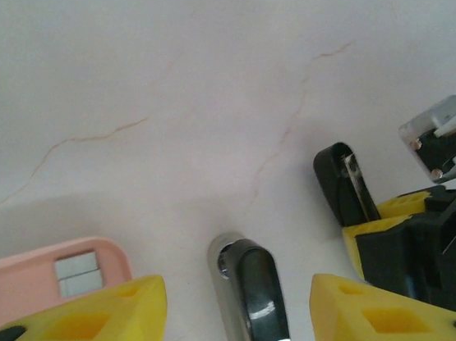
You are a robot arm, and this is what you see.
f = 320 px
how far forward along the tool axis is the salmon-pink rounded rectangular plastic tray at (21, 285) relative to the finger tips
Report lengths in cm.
~8.6 cm
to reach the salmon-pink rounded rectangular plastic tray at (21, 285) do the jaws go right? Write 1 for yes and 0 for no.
0
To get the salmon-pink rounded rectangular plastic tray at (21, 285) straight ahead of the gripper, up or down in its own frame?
down
